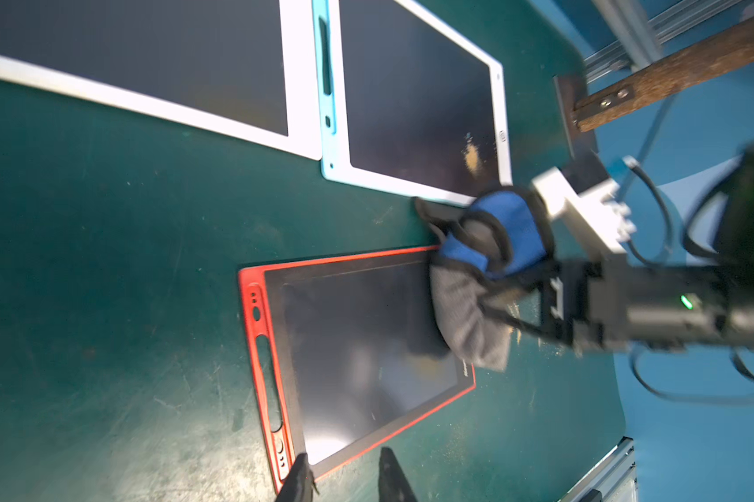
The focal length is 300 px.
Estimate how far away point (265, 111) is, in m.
0.200
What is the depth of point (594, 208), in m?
0.228
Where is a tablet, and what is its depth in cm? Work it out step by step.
Location: (366, 368)
Endpoints: (338, 257), (377, 444)
Span in the image = √((377 - 338)² + (444 - 257)²) = 191 px
Actual span ≈ 14.1 cm
Depth = focal length · actual span / span in the image = 300 · 14.1 / 191 = 22.1 cm
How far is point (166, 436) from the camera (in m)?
0.159
